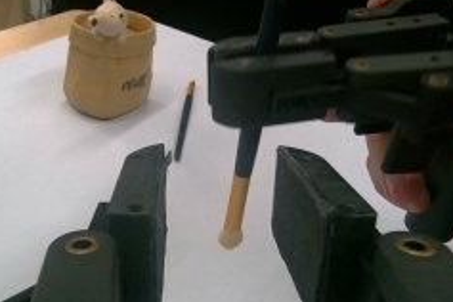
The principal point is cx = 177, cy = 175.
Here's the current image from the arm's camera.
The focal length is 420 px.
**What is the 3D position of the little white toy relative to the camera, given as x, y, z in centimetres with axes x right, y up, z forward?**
-5.4, 12.0, 32.1

